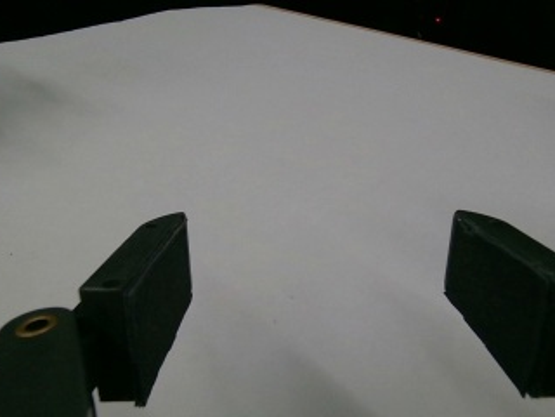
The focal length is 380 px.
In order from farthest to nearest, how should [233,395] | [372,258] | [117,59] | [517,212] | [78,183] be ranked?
[117,59], [78,183], [517,212], [372,258], [233,395]

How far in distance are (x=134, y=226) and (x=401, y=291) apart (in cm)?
13.3

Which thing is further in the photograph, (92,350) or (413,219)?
(413,219)

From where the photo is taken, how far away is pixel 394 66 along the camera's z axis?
36.3cm

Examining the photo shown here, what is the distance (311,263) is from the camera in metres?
0.17

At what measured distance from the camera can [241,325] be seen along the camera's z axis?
0.15 meters

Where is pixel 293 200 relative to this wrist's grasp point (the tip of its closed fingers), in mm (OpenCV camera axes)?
(-2, -11, 95)

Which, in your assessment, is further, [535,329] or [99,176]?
[99,176]

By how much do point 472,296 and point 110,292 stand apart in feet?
0.25

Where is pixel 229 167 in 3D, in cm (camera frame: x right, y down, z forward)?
(-2.9, -2.5, 23.3)

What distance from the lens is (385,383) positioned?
12.9 cm

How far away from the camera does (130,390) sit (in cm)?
6.8

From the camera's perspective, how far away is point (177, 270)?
0.281 ft

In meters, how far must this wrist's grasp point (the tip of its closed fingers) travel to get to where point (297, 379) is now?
0.06

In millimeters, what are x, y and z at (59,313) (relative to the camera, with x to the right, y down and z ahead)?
(-37, 18, 64)

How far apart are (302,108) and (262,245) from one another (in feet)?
0.50

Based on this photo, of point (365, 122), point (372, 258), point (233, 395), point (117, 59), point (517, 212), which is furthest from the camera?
point (117, 59)

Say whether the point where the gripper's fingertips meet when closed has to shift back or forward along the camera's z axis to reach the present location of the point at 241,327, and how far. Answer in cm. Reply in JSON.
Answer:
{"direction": "forward", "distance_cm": 3.5}

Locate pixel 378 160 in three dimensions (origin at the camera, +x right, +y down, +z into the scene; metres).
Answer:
(0.064, -0.030, 0.237)

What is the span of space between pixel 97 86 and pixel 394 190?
0.28m

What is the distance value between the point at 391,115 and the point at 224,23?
311 mm

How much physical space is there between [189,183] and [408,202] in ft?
0.41

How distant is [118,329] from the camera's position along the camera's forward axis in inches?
2.59

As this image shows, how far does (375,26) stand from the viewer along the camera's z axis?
150.9cm

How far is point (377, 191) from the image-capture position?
0.21 meters

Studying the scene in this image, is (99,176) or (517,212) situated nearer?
(517,212)

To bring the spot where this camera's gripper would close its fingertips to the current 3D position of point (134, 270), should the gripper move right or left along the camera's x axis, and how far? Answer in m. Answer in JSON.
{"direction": "left", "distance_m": 0.038}
